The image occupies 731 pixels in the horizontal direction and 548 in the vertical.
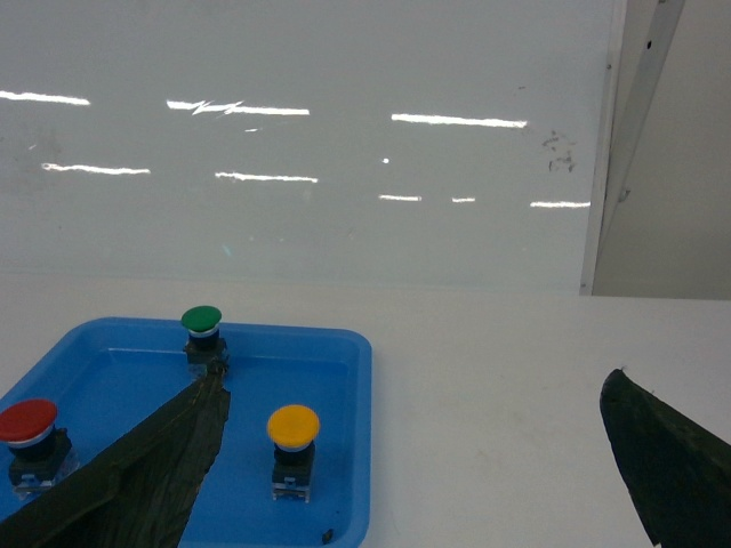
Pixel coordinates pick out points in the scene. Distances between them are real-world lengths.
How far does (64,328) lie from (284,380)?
0.29m

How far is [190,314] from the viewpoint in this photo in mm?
450

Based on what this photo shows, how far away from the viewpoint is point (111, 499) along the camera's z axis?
0.06m

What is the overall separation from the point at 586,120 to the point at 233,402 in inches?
23.65

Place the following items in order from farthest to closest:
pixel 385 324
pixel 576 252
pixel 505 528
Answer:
pixel 576 252 > pixel 385 324 > pixel 505 528

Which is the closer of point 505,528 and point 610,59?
point 505,528

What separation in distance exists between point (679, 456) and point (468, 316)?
1.795ft

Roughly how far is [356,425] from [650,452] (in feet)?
1.10

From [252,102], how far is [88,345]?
14.51 inches

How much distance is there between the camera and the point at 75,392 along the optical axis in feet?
1.49

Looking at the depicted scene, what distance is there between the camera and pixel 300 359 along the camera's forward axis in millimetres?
512

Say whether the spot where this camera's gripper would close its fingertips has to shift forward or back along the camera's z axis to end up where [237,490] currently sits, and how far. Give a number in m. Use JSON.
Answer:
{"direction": "forward", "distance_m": 0.266}

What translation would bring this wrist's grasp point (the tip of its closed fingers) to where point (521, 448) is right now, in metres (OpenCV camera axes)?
(0.129, 0.128, 0.330)

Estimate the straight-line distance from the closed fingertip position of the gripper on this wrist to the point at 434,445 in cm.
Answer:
35.2

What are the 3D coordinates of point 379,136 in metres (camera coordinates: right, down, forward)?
(0.008, -0.211, 0.638)

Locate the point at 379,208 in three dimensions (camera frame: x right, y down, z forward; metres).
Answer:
(0.008, -0.113, 0.658)

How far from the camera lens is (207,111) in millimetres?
622

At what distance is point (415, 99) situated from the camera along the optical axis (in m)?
0.63

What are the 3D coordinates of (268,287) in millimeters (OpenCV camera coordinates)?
(-150, 0, 656)

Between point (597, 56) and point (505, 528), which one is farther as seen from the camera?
point (597, 56)

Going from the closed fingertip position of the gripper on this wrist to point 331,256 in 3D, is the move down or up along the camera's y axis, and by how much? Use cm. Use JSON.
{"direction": "up", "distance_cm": 6.8}

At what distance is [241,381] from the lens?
47.7 cm

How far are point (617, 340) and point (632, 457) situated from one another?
56.8 cm

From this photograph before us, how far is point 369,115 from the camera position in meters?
0.63

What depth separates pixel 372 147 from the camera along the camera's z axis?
641 mm

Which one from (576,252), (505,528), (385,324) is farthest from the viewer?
(576,252)

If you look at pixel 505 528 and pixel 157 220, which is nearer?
pixel 505 528
